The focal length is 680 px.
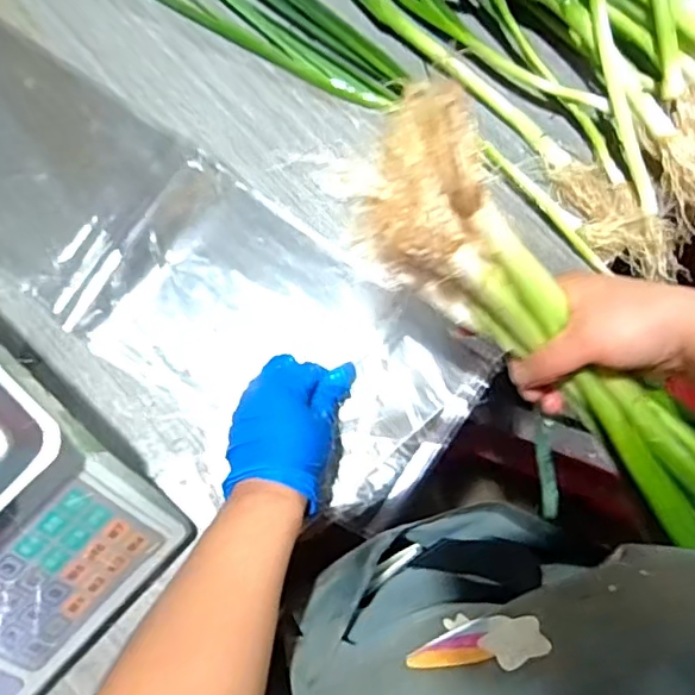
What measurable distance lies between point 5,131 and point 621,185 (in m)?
0.520

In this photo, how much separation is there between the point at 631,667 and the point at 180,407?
0.389m

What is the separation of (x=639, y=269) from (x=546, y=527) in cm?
24.9

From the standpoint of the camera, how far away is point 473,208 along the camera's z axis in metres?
0.356

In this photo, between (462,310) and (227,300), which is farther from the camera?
(227,300)

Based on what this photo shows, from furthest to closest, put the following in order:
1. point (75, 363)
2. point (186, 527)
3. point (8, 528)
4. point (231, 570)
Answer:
point (75, 363) → point (186, 527) → point (8, 528) → point (231, 570)

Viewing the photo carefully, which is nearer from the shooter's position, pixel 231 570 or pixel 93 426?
pixel 231 570

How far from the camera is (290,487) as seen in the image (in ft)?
1.411

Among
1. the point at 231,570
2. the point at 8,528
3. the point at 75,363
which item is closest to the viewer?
the point at 231,570

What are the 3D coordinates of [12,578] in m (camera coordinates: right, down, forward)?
(-0.209, 0.145, 0.427)

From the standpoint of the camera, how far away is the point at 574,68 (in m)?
0.594

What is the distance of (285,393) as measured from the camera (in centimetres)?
46.8

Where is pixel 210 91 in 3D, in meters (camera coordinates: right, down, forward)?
(-0.119, -0.222, 0.592)

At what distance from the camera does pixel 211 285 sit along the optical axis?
1.805ft

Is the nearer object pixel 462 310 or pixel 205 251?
pixel 462 310

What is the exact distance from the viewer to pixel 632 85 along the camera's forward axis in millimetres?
541

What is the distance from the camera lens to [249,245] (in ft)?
1.828

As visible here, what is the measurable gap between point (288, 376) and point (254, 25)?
33.6 centimetres

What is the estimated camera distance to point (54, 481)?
42.2 cm

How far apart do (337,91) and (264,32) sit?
0.088 meters

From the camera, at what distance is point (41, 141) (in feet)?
1.898

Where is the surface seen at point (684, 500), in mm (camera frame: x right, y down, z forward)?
(218, 99, 442)

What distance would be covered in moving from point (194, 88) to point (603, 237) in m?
0.366
